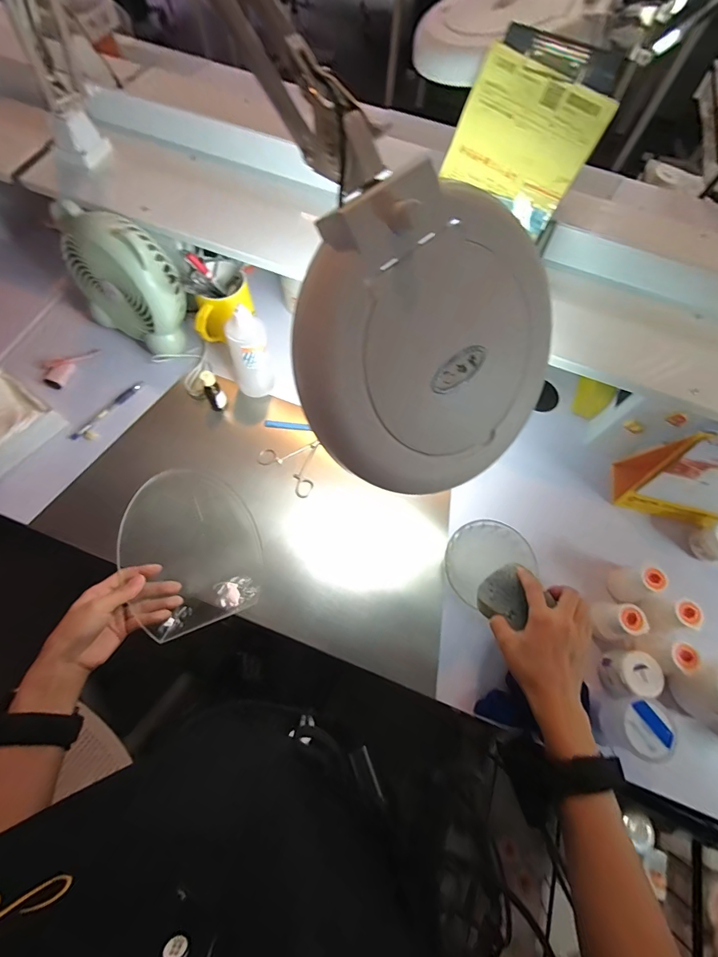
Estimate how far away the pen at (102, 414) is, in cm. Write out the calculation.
Edge pixels: (74, 440), (142, 382)
Real span across the view ≈ 14.4 cm
Apparent span = √((142 − 74)² + (440 − 382)²) = 89 px
Focal length ≈ 400 px
Distance from the camera = focal length × real span ÷ apparent span = 400 × 14.4 ÷ 89 = 64.7 cm
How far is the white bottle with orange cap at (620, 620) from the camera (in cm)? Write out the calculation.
Edge pixels: (592, 622), (648, 622)
Real span across the view ≈ 7.3 cm
Apparent span = 648 − 592 = 56 px
Distance from the camera = focal length × real span ÷ apparent span = 400 × 7.3 ÷ 56 = 52.1 cm
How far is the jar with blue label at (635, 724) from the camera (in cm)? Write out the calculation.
Edge pixels: (596, 734), (676, 734)
Real span across the view ≈ 9.3 cm
Apparent span = 676 − 596 = 80 px
Distance from the camera = focal length × real span ÷ apparent span = 400 × 9.3 ÷ 80 = 46.5 cm
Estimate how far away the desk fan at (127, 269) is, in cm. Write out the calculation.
Edge pixels: (74, 203), (158, 357)
Real span across the view ≈ 27.3 cm
Apparent span = √((158 − 74)² + (357 − 203)²) = 175 px
Distance from the camera = focal length × real span ÷ apparent span = 400 × 27.3 ÷ 175 = 62.4 cm
